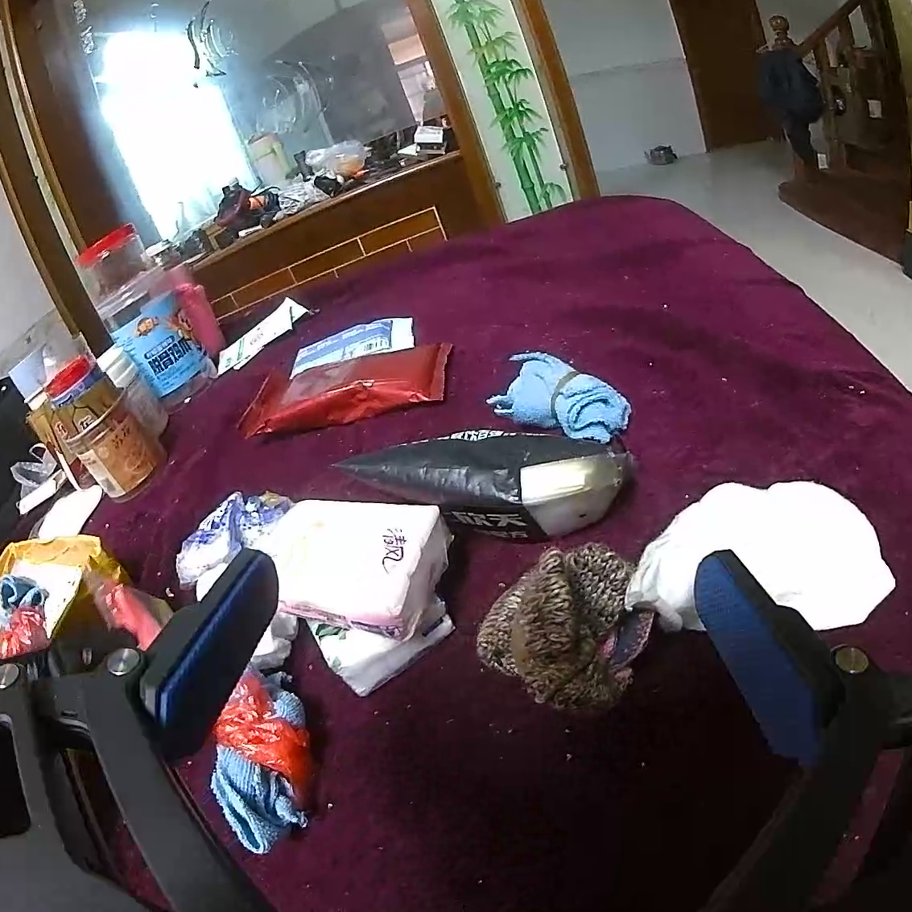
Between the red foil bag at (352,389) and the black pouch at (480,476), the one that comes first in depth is the black pouch.
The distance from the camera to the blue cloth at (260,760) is 13.4 cm.
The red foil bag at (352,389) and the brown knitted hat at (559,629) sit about 28.1 cm from each other.
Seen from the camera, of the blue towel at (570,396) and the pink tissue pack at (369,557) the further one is the blue towel.
